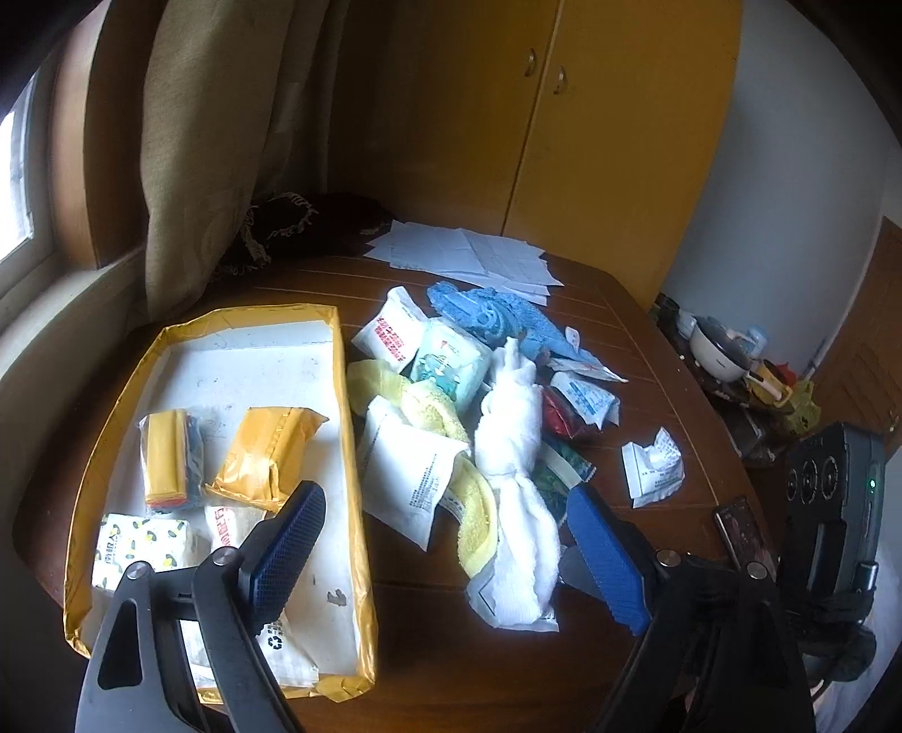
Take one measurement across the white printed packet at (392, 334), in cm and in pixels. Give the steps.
Real span ≈ 6.1 cm
Endpoints: (375, 358), (416, 305)
Apparent span = √((416 - 375)² + (358 - 305)²) = 67 px
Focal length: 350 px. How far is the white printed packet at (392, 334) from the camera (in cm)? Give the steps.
Distance = focal length × real span / apparent span = 350 × 6.1 / 67 = 31.9 cm
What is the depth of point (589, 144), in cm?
53.6
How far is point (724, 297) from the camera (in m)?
1.273
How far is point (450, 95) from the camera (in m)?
0.492
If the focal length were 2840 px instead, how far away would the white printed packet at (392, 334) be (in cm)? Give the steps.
Distance = focal length × real span / apparent span = 2840 × 6.1 / 67 = 258.6 cm
